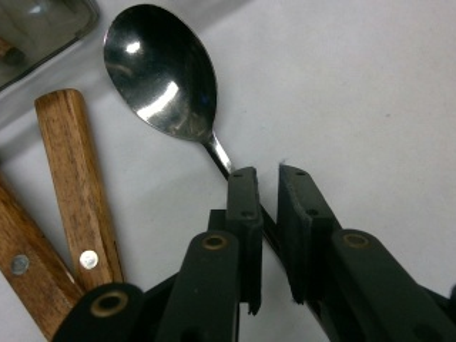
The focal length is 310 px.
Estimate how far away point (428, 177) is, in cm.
11.9
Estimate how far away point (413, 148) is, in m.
0.121
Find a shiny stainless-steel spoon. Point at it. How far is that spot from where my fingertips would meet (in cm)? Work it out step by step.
Where the fingertips would meet: pixel (267, 191), depth ≈ 11.4 cm
Shiny stainless-steel spoon: pixel (161, 74), depth ≈ 9.9 cm
Ahead = object depth - fingertip depth = 9.9 - 11.4 = -1.5 cm
Right of the fingertips ≈ -3.5 cm
Down from the fingertips ≈ -3.8 cm
Distance = √(ahead² + right² + down²) = √((-1.5)² + (-3.5)² + (-3.8)²) = 5.4 cm
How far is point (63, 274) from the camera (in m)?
0.099
